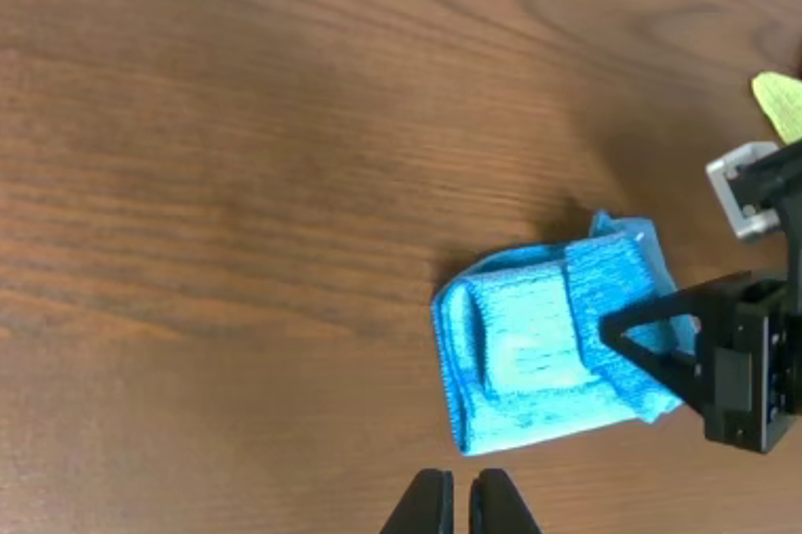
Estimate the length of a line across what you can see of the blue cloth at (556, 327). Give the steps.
Actual size ~ 11.2 cm
Edges: (541, 246), (577, 431)
Size in pixels = sqrt((577 - 541)**2 + (431 - 246)**2) = 188 px
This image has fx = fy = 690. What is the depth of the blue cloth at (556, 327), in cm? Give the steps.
Depth = focal length * actual size / size in pixels = 690 * 11.2 / 188 = 41.1 cm
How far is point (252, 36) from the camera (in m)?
0.397
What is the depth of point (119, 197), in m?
0.342
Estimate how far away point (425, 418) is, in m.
0.379
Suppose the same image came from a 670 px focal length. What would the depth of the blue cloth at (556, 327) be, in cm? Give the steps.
Depth = focal length * actual size / size in pixels = 670 * 11.2 / 188 = 39.9 cm
